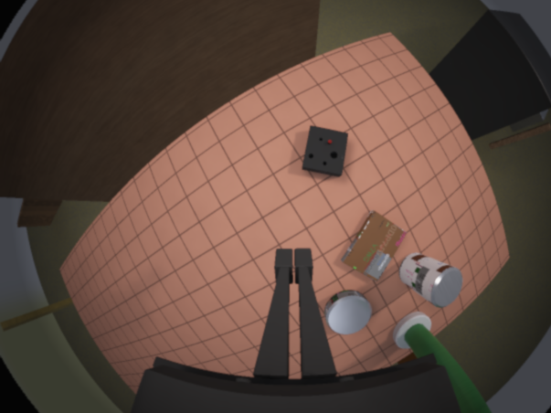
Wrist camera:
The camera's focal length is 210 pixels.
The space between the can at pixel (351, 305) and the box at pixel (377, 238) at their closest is 0.034 m.
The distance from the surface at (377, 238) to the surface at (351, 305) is 0.125 m.
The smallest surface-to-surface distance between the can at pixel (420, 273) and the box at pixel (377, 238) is 0.031 m.
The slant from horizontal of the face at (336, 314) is 0°.
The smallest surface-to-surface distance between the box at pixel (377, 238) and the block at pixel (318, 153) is 0.083 m.
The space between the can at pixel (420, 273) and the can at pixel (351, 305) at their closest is 0.077 m.
